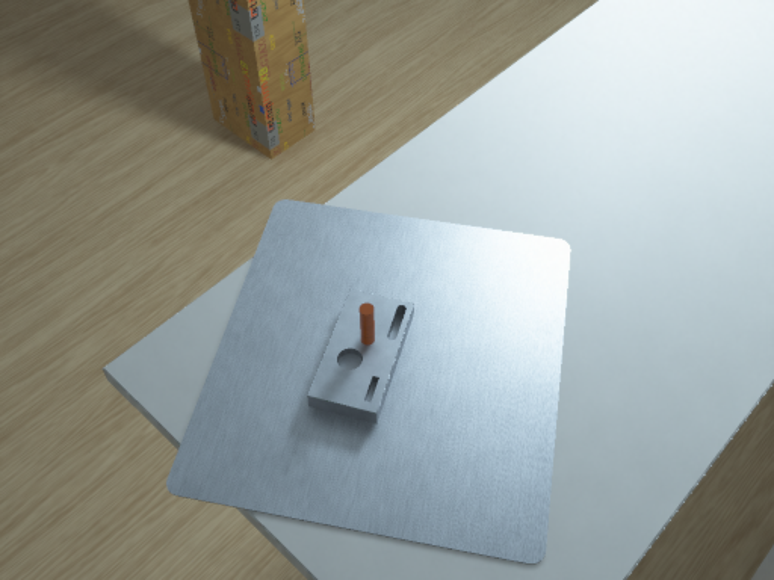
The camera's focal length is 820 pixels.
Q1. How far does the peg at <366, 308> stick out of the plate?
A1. 55mm

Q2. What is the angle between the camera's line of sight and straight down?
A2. 38 deg

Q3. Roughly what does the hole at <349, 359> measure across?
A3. 27mm

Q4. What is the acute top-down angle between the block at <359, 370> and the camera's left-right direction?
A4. 74 deg

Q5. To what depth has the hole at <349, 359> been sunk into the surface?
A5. 10mm

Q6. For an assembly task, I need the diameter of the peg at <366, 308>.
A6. 15mm

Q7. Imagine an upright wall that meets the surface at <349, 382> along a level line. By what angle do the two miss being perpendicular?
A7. 0 deg

